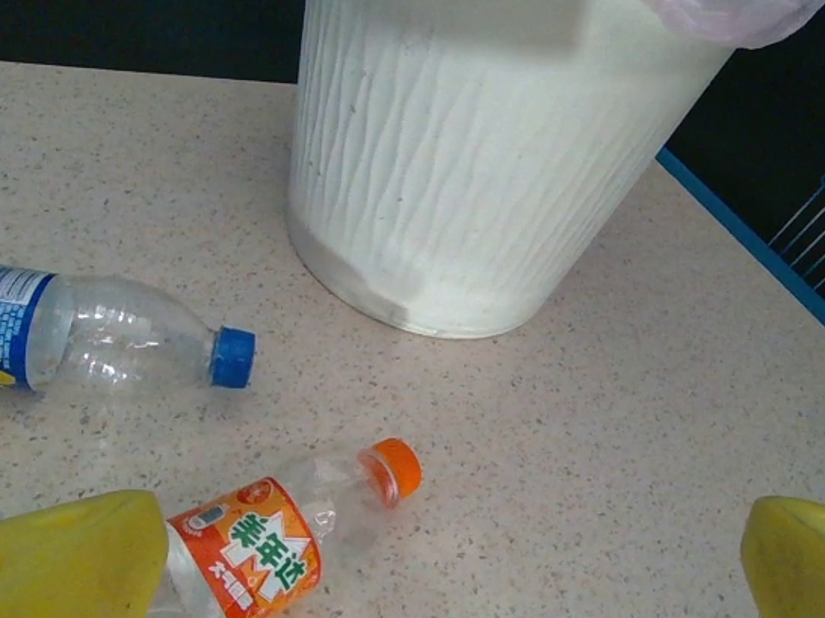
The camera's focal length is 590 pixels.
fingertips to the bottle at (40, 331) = 247 millimetres
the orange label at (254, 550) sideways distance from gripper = 74 millimetres left
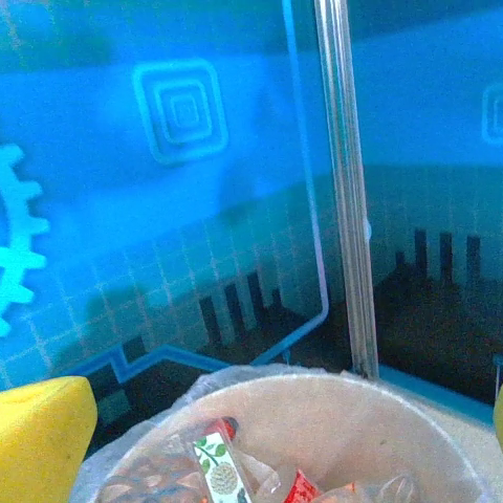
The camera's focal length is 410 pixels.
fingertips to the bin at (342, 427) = 302 millimetres
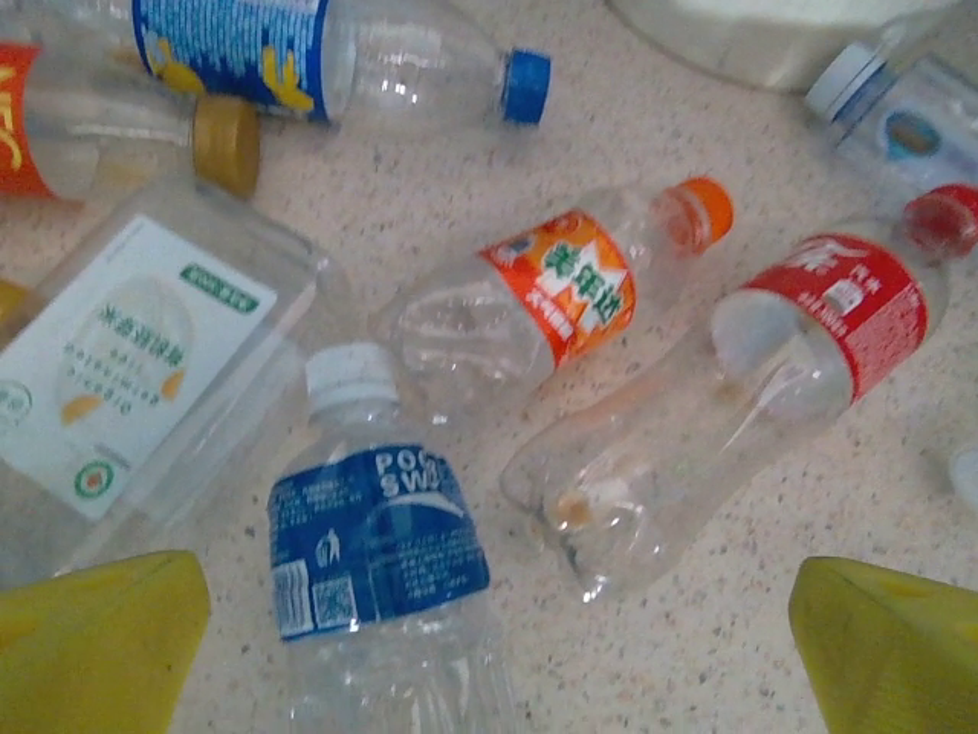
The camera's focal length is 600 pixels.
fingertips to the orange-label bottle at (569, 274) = 133 millimetres
